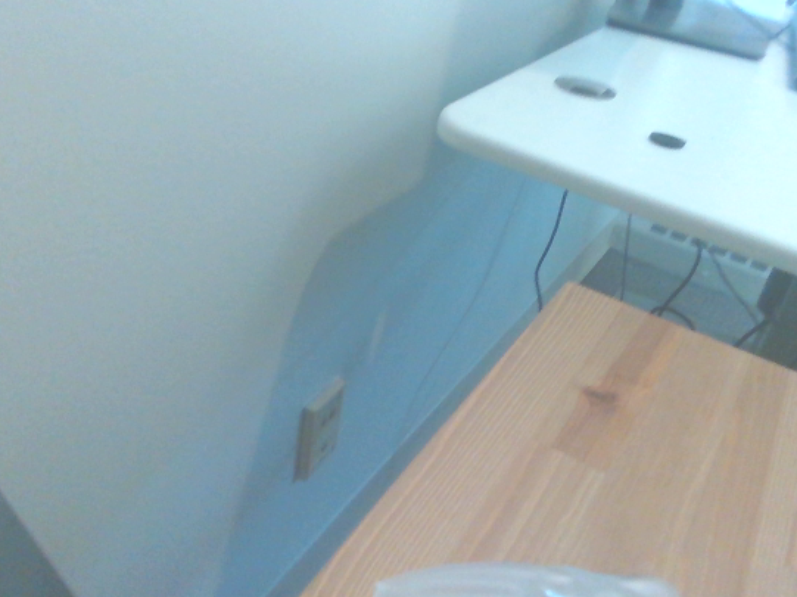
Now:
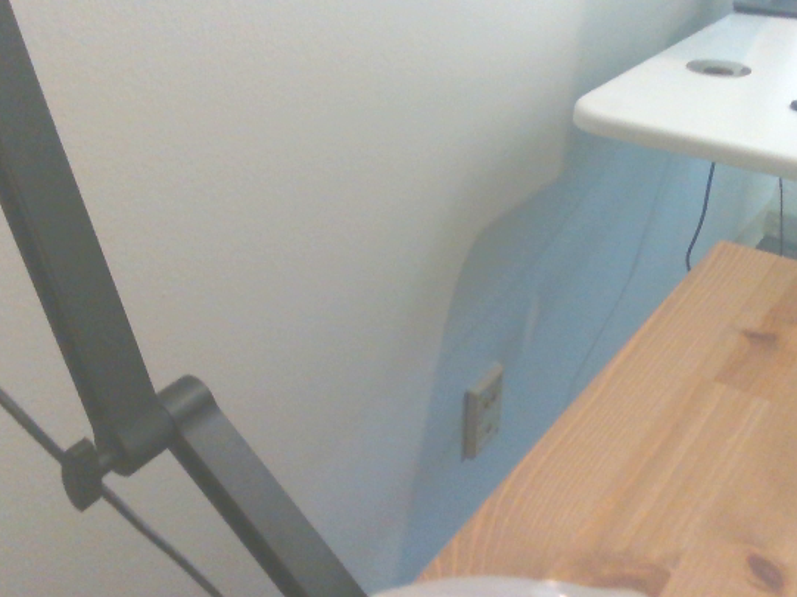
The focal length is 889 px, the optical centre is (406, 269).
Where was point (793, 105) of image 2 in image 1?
[651, 137]
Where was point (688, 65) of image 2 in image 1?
[556, 81]
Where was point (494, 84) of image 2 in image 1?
[357, 85]
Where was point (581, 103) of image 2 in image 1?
[446, 113]
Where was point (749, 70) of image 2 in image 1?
[613, 92]
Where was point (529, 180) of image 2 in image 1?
[389, 184]
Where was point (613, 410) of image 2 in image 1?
[446, 480]
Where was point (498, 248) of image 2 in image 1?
[351, 252]
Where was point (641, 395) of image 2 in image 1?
[476, 462]
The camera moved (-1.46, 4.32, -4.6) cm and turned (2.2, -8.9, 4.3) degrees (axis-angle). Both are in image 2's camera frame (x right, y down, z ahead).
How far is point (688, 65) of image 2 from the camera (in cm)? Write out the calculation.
Match in image 1: (556, 81)
Lens distortion: small
With the camera's turn undone = (556, 81) rotated by (-2.2, 8.9, -4.3) degrees = (687, 94)
Parallax in y = 94 − 65 = 29 px
Pixels from centre = 94 − 269 = -175 px
Depth = (focal length × move down − pixels from centre × move ahead) / parallax = (889 × 4.32 − (-175) × (-4.6)) / 29 = (3840.48 − 805) / 29 = 3035.48 / 29 = 104.7 cm
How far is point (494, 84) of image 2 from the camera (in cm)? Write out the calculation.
Match in image 1: (357, 85)
Lens distortion: small
With the camera's turn undone = (357, 85) rotated by (-2.2, 8.9, -4.3) degrees = (483, 119)
Parallax in y = 119 − 84 = 35 px
Pixels from centre = 119 − 269 = -150 px
Depth = (focal length × move down − pixels from centre × move ahead) / parallax = (889 × 4.32 − (-150) × (-4.6)) / 35 = (3840.48 − 690) / 35 = 3150.48 / 35 = 90.0 cm
